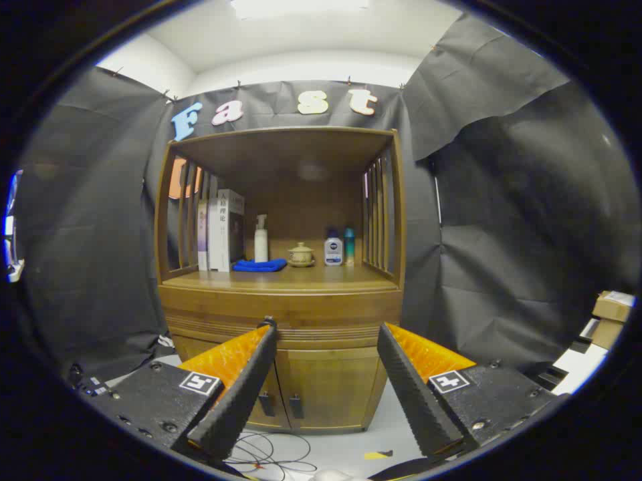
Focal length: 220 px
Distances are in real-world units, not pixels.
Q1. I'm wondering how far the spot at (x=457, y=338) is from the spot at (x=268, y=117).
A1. 168.8 cm.

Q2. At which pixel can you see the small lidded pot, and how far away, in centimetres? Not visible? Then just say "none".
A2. (x=300, y=256), 67.9 cm

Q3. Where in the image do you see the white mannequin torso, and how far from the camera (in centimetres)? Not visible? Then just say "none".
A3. none

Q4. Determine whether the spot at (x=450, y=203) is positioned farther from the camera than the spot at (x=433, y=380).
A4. Yes.

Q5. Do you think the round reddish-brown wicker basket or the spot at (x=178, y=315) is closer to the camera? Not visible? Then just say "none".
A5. none

